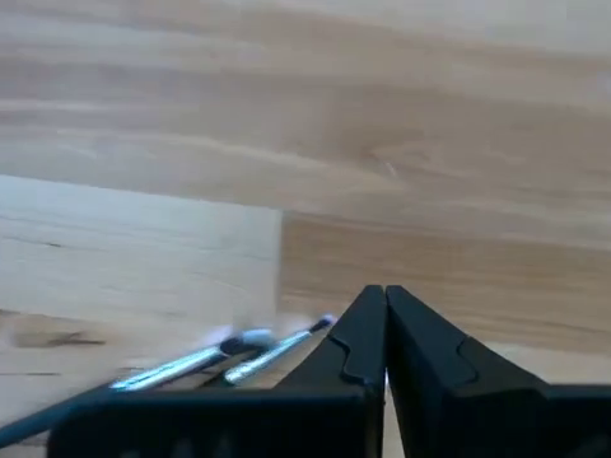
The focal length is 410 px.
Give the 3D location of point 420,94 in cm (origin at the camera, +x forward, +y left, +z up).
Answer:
(10.6, -3.1, 3.5)

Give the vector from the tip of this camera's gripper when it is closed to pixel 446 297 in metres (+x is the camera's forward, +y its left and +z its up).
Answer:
(0.011, -0.019, -0.001)

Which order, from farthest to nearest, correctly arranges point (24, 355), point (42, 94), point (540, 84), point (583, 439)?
point (24, 355), point (42, 94), point (540, 84), point (583, 439)

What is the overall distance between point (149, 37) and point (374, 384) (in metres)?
0.11

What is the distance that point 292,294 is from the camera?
0.413 ft

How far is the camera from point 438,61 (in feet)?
0.34

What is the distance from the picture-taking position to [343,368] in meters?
0.06

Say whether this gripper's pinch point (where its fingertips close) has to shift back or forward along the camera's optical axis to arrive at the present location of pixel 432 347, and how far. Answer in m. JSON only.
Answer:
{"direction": "back", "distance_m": 0.039}

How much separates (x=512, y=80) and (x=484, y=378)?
0.261 feet

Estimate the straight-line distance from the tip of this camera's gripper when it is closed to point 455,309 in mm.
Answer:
26

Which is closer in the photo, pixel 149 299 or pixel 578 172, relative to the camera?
pixel 578 172

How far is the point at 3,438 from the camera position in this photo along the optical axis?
153 mm

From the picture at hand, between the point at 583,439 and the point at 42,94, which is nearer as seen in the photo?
the point at 583,439

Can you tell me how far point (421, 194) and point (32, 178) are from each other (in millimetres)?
114

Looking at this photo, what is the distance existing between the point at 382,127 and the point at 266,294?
0.06 m

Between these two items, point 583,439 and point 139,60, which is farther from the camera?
point 139,60

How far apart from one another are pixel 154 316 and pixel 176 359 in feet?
0.05

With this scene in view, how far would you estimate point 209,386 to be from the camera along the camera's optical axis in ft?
0.45

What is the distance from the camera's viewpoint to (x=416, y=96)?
107 millimetres

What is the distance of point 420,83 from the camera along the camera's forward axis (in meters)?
0.11

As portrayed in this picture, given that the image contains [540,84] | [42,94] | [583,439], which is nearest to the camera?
[583,439]

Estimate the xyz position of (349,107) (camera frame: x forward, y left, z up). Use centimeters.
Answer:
(11.0, -1.2, 3.3)

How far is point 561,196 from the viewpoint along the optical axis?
0.348 ft

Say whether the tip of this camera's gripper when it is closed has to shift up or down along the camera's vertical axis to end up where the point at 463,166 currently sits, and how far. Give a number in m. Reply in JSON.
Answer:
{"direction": "up", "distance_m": 0.036}

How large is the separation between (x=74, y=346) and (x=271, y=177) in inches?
3.46

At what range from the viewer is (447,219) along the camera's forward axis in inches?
4.44

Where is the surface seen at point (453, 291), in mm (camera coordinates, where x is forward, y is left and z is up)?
(118, -44, -19)
